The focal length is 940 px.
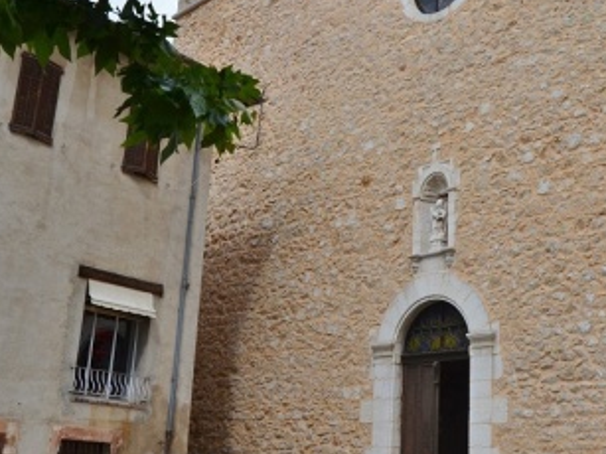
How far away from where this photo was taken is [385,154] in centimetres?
1234

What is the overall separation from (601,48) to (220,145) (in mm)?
6619

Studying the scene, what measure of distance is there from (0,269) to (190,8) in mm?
8749

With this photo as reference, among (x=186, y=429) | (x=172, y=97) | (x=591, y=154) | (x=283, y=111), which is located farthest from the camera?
(x=283, y=111)

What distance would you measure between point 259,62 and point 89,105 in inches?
179

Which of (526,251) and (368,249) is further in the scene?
(368,249)

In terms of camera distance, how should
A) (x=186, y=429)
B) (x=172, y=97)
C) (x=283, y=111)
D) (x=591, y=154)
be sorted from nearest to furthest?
(x=172, y=97) → (x=591, y=154) → (x=186, y=429) → (x=283, y=111)

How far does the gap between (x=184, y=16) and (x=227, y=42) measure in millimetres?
2011

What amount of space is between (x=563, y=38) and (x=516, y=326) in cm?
329

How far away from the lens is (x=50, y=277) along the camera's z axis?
10714 millimetres

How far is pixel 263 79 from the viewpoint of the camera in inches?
597

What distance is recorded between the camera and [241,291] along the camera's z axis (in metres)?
14.2

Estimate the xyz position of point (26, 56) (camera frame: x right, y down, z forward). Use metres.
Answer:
(-3.09, -1.93, 10.88)

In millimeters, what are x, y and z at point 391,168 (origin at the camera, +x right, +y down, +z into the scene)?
(1156, -757, 12196)

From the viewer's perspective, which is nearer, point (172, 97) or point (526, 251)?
point (172, 97)

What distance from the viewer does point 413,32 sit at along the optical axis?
12.4 metres

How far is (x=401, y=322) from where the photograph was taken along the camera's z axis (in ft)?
37.4

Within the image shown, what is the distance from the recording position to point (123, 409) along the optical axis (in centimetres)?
1122

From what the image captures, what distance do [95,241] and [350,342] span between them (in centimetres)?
338

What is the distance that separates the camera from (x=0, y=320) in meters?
10.2

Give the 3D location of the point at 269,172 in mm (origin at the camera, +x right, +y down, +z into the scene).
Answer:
(-502, -829, 14426)

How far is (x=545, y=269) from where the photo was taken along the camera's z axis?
9853 millimetres

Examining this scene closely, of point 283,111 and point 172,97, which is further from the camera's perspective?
point 283,111
